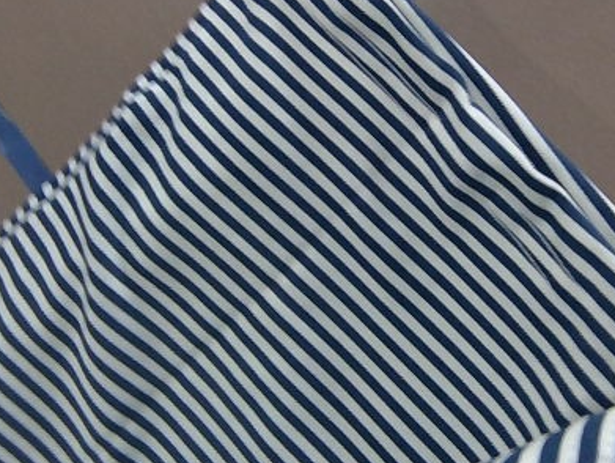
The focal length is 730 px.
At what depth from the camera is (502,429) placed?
0.694ft

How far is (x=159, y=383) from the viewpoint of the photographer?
245 millimetres

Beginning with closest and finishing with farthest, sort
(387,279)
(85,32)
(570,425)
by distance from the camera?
(570,425) < (387,279) < (85,32)

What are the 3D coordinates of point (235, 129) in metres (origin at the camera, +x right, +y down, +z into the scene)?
(-0.022, -0.031, 0.225)

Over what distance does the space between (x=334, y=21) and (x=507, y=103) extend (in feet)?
0.19

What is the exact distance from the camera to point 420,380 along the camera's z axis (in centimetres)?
21.9

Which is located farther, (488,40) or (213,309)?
(213,309)

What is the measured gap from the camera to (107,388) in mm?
246

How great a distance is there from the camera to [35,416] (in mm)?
258

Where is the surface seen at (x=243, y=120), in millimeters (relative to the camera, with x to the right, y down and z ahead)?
(-20, -34, 224)

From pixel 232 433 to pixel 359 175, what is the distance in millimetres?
93

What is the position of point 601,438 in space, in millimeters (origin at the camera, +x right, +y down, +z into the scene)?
(74, 52, 183)

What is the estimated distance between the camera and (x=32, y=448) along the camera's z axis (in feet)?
0.85

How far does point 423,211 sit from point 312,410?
7.1 cm

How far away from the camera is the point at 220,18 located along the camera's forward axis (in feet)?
0.76

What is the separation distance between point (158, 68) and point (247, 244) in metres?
0.07

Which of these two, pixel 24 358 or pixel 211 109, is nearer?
pixel 211 109

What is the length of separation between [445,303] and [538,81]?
71mm

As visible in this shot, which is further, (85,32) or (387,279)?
(85,32)

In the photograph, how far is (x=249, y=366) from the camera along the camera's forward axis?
0.23 meters

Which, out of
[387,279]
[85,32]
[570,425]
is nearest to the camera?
[570,425]

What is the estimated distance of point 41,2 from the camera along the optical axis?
0.822ft

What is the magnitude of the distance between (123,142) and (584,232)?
14.7cm
